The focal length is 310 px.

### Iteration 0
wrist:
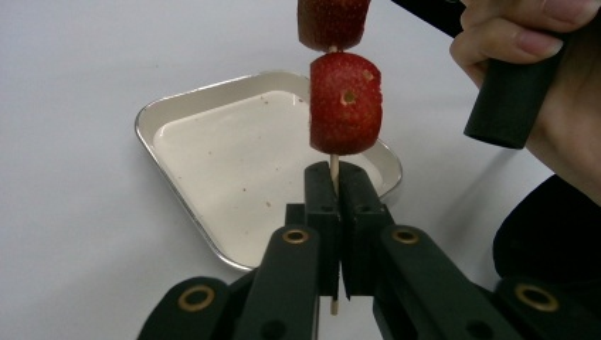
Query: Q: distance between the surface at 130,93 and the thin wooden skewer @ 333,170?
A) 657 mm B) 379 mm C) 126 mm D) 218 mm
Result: D
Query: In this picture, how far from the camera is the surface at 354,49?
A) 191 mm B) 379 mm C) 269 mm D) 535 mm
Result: B
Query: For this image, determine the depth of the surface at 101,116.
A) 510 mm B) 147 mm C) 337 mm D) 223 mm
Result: D

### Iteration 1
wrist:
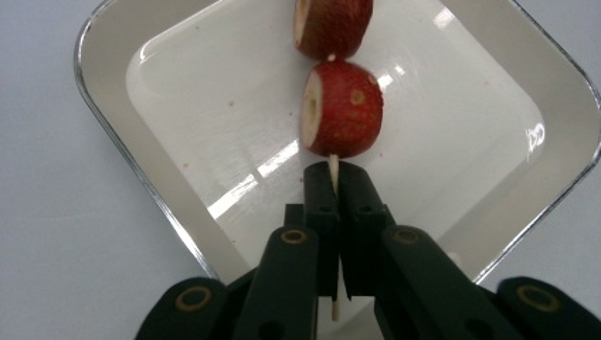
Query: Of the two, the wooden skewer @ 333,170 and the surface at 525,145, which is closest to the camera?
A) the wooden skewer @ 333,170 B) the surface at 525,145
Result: A
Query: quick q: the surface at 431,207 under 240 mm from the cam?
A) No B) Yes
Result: B
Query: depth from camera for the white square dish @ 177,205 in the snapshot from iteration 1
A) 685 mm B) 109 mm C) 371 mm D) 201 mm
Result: B
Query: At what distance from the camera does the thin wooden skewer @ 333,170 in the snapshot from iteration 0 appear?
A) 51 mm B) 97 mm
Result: B
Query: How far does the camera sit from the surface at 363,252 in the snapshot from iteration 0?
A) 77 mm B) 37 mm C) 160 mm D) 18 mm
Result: A
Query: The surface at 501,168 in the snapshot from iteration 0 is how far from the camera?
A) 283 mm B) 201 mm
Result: A
